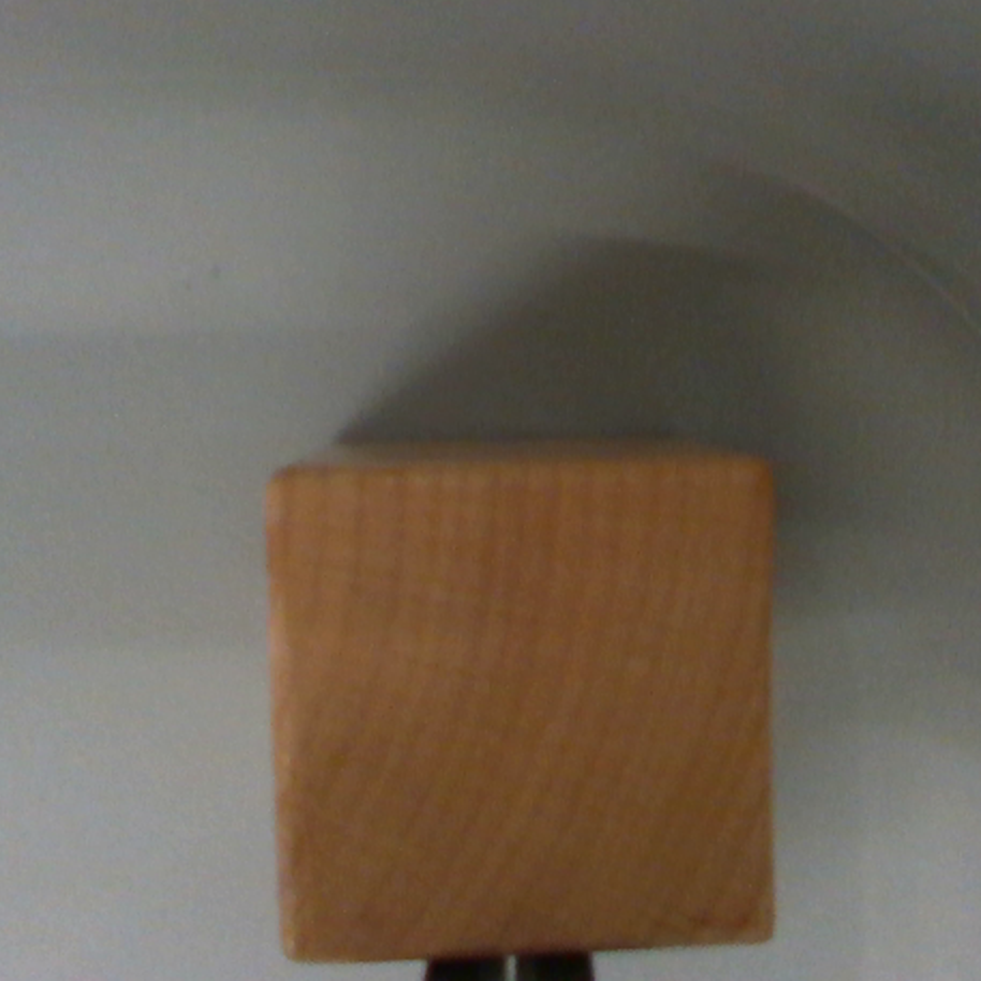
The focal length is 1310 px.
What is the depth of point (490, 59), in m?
0.149
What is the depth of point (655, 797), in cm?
11.4
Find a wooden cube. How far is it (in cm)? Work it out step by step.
Position in the image: (522, 627)
Endpoints: (276, 704), (768, 696)
Span in the image = √((768 − 276)² + (704 − 696)²) = 492 px
Real span ≈ 4.3 cm
Distance = focal length × real span / span in the image = 1310 × 4.3 / 492 = 11.4 cm
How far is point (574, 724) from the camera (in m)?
0.113
